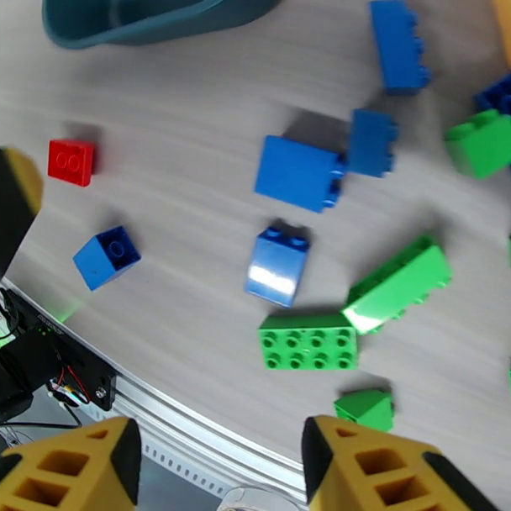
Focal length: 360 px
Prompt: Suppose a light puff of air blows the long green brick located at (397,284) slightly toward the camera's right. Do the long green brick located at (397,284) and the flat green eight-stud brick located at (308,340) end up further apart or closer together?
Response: Further apart.

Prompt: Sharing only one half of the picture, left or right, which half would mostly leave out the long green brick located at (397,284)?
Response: Left.

